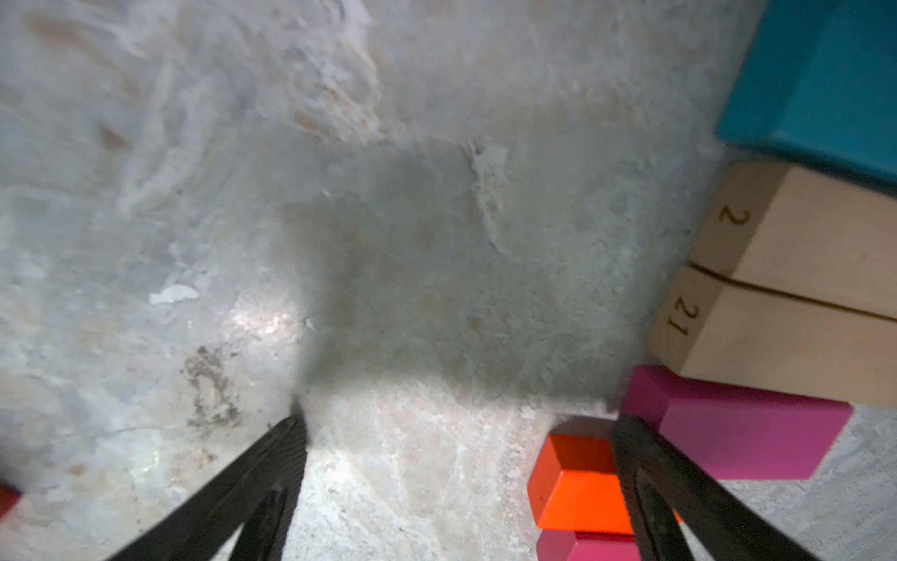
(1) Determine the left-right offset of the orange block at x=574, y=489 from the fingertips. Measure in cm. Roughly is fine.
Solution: Right 4 cm
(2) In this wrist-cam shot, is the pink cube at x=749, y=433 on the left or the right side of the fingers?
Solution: Right
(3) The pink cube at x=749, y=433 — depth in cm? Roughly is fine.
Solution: 9 cm
